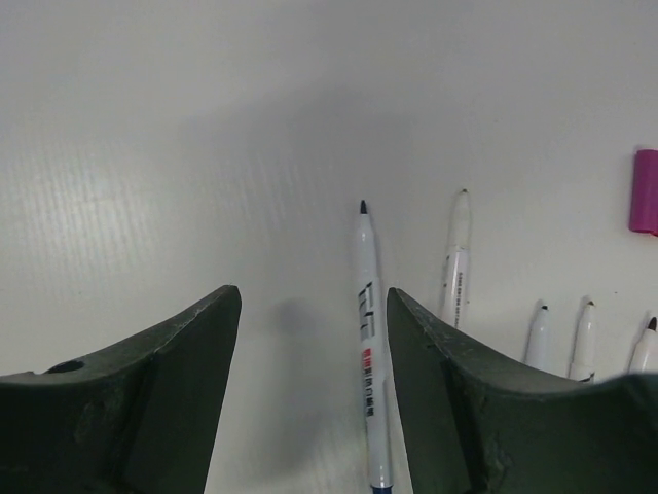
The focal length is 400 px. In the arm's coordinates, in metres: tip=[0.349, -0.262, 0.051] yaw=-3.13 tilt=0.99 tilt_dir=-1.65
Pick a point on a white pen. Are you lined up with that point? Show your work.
White pen: pixel (371, 301)
Spot straight below the gripper: (322, 299)
Error right in the picture ≈ 0.023 m
Error up in the picture ≈ 0.000 m
Picture right, in the arm's axes = (cos(yaw), sin(yaw)) = (cos(-3.13), sin(-3.13)) = (-1.000, -0.012)
Picture up, in the arm's axes = (-sin(yaw), cos(yaw)) = (0.012, -1.000)
Move = error right · picture right + error up · picture up = 0.023 · (-1.000, -0.012) + 0.000 · (0.012, -1.000) = (-0.023, 0.000) m
Goal = tip + move = (0.349, -0.262) + (-0.023, 0.000) = (0.326, -0.262) m
Length of the move = √((-0.023)² + 0.000²) = 0.023 m
Lined up (within 0.02 m)? 0.023 ≥ 0.02, so no
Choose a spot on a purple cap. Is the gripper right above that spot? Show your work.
Purple cap: pixel (643, 221)
Spot straight below the gripper: (322, 299)
Error right in the picture ≈ 0.158 m
Error up in the picture ≈ 0.037 m
Picture right, in the arm's axes = (cos(yaw), sin(yaw)) = (cos(-3.13), sin(-3.13)) = (-1.000, -0.012)
Picture up, in the arm's axes = (-sin(yaw), cos(yaw)) = (0.012, -1.000)
Move = error right · picture right + error up · picture up = 0.158 · (-1.000, -0.012) + 0.037 · (0.012, -1.000) = (-0.158, -0.039) m
Goal = tip + move = (0.349, -0.262) + (-0.158, -0.039) = (0.191, -0.301) m
Length of the move = √((-0.158)² + (-0.039)²) = 0.163 m
Lined up (within 0.02 m)? 0.163 ≥ 0.02, so no
